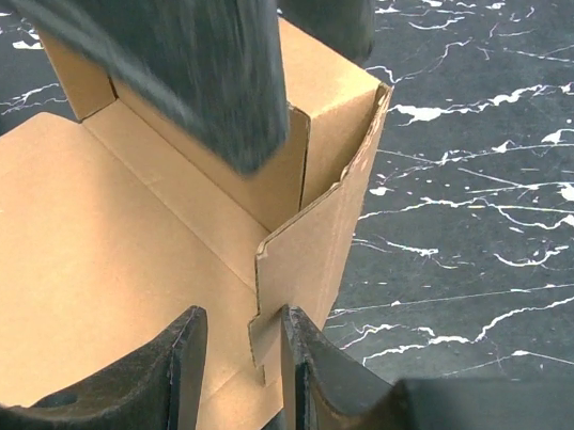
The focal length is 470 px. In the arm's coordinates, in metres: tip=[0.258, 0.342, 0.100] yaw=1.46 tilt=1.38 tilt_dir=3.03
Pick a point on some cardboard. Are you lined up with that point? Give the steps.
Cardboard: at (89, 228)
Where the gripper would land if lowered vertically: (240, 315)
Gap right in the picture ≈ -0.092 m
Gap up in the picture ≈ 0.087 m
Picture right, in the arm's axes = (cos(yaw), sin(yaw)) = (cos(1.46), sin(1.46)) = (0.111, 0.994)
Picture up, in the arm's axes = (-sin(yaw), cos(yaw)) = (-0.994, 0.111)
Move = gap right * picture right + gap up * picture up = -0.092 * (0.111, 0.994) + 0.087 * (-0.994, 0.111) = (-0.097, -0.082) m
New position = tip + move = (0.258, 0.342) + (-0.097, -0.082) = (0.161, 0.260) m
Distance to move = sqrt((-0.097)^2 + (-0.082)^2) = 0.127 m
Lined up (within 0.02 m)? 0.127 >= 0.02, so no
